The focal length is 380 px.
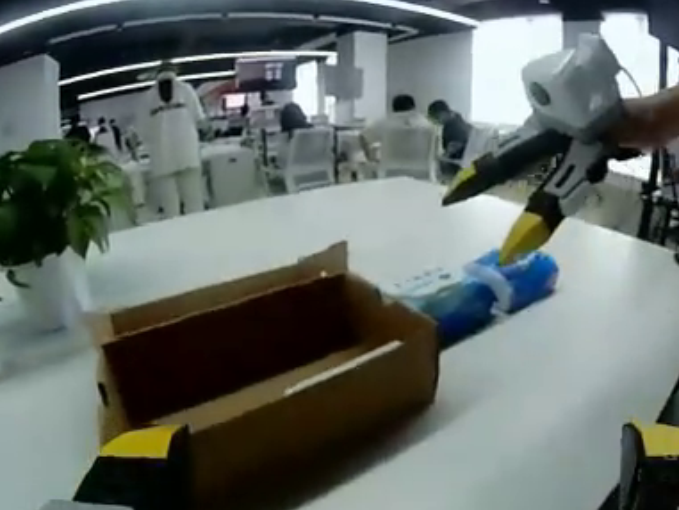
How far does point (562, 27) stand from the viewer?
154.92 inches

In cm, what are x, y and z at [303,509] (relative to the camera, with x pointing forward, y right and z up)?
(24.1, -3.5, -19.3)

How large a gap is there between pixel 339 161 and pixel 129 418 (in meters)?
4.253

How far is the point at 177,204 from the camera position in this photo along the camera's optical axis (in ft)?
9.125

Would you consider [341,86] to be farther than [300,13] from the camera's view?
No

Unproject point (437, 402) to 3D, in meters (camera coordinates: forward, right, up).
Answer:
(0.343, 0.093, -0.145)

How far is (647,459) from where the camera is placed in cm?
6.1

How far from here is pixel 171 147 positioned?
251.9cm

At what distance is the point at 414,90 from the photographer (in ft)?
20.974

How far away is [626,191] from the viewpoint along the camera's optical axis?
6.152ft

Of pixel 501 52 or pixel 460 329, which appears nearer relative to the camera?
pixel 460 329

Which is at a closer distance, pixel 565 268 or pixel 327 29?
pixel 565 268

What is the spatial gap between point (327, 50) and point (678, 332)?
7520 millimetres

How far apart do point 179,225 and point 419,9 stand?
210.55 inches

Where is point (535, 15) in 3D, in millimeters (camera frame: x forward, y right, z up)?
(4190, 2717, 3621)

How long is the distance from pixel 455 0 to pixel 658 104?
5.694 m

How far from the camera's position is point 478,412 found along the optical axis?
1.051 ft

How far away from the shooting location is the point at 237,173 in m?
3.254

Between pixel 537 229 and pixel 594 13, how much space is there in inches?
219.89

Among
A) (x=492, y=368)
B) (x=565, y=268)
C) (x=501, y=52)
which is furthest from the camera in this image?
(x=501, y=52)

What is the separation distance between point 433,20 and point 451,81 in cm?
120.8

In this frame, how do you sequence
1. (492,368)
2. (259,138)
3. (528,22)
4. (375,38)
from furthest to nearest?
(375,38)
(528,22)
(259,138)
(492,368)

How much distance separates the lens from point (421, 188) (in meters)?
1.250
